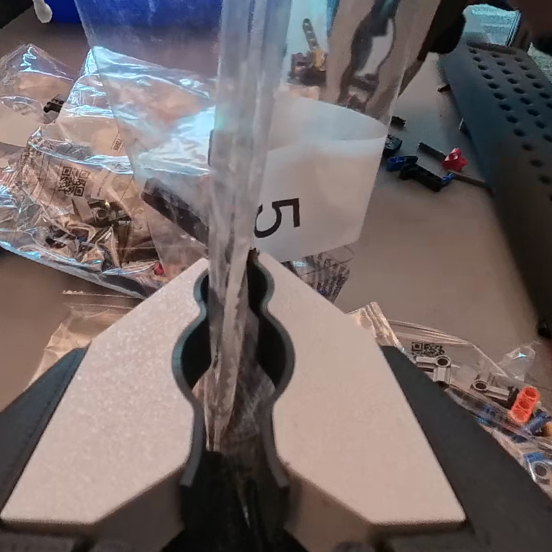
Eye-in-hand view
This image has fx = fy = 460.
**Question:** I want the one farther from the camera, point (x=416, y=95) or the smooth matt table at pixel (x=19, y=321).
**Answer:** point (x=416, y=95)

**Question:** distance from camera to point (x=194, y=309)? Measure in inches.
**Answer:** 4.1

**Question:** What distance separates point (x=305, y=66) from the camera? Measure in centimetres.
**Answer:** 14.4

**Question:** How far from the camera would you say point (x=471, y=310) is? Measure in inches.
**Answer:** 10.9

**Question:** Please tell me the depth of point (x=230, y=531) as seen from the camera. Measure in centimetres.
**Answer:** 16.6

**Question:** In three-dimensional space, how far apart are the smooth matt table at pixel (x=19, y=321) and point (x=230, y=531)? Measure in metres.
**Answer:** 0.158

